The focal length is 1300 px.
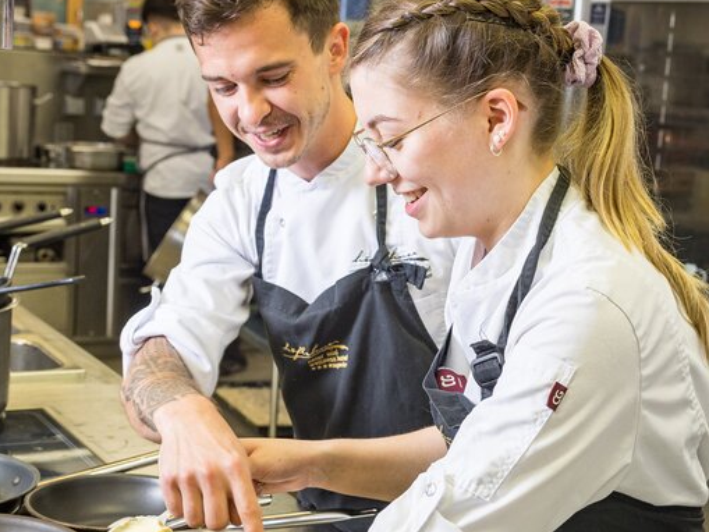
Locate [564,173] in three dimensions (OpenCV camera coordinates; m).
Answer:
(0.23, -0.10, 1.43)

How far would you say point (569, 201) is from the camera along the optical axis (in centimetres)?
140

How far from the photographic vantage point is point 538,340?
1.22 meters

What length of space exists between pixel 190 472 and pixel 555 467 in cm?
45

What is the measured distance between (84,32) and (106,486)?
20.5 feet

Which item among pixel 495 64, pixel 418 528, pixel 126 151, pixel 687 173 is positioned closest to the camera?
pixel 418 528

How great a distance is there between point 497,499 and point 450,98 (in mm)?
425

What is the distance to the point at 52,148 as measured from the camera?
22.5ft

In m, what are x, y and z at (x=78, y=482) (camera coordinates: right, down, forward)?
(-0.34, 0.27, 1.58)

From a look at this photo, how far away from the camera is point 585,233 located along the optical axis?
4.41 feet

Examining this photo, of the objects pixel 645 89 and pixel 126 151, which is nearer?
pixel 645 89

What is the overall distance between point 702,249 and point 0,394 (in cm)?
246

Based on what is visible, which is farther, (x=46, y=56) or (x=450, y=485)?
(x=46, y=56)

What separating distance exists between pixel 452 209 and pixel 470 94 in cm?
12

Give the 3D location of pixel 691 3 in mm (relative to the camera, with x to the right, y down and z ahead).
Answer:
(947, -739, 3776)

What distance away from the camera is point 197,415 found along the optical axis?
1622 millimetres

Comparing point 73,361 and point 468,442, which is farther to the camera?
point 73,361

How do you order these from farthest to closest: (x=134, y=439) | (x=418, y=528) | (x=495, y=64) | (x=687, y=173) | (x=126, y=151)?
(x=126, y=151)
(x=687, y=173)
(x=134, y=439)
(x=495, y=64)
(x=418, y=528)

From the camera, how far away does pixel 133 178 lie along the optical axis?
22.3 ft

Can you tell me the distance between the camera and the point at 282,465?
1.60 m

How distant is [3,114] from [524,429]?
6110 mm

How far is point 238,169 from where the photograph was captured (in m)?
2.14

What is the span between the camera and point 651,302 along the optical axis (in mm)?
1287
